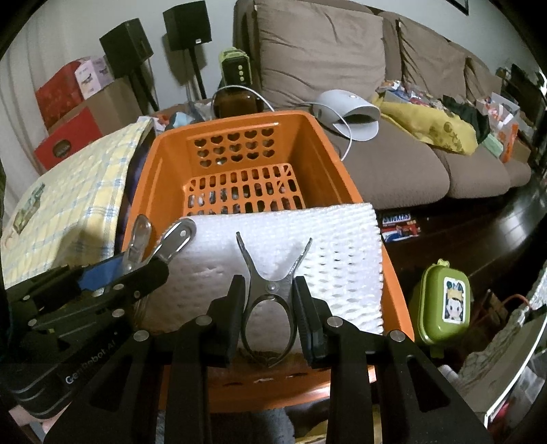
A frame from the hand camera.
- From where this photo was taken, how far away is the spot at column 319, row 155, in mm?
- 248 millimetres or so.
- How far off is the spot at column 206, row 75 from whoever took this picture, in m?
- The depth is 0.847 metres.
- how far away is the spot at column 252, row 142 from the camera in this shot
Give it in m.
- The camera is 0.307 metres from the spot at column 252, row 142.
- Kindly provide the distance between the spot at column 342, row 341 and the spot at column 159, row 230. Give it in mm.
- approx 227 millimetres
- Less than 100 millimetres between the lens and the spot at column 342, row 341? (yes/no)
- yes
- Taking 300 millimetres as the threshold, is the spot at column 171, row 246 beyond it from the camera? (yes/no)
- no
